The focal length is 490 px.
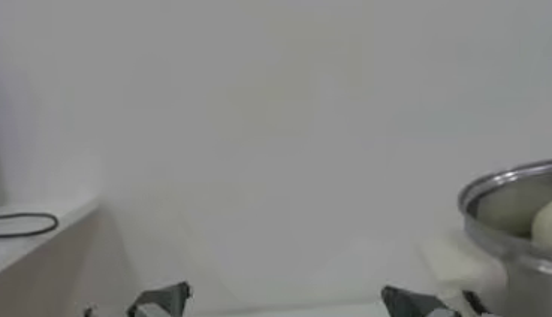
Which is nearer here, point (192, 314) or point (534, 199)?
point (534, 199)

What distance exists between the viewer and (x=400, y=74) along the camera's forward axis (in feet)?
2.199

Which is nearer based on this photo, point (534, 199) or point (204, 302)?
point (534, 199)

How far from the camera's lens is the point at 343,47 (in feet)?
2.205

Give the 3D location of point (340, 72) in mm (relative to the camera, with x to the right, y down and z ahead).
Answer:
(87, -117, 677)

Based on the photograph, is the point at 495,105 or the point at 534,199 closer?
the point at 534,199

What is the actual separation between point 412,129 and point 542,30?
0.207m

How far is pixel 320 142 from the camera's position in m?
0.692

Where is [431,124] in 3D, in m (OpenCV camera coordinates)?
(0.212, -0.045, 0.675)

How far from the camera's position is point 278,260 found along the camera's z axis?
0.721m

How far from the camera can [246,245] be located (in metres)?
0.723

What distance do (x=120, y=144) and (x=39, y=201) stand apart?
0.522 feet

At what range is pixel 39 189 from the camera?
0.741 meters

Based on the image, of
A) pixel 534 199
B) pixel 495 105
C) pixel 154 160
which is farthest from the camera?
pixel 154 160

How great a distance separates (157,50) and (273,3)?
0.570ft

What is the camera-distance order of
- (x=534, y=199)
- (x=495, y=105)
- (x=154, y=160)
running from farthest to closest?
(x=154, y=160) > (x=495, y=105) > (x=534, y=199)

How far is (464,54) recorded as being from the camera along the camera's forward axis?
659 millimetres

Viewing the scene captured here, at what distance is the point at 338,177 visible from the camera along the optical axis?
69.6 centimetres

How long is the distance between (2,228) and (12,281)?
234mm

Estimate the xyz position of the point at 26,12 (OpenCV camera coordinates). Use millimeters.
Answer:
(-361, -210, 707)

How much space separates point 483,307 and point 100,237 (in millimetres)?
567

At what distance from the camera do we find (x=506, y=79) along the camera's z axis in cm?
65.9

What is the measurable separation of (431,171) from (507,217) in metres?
0.232
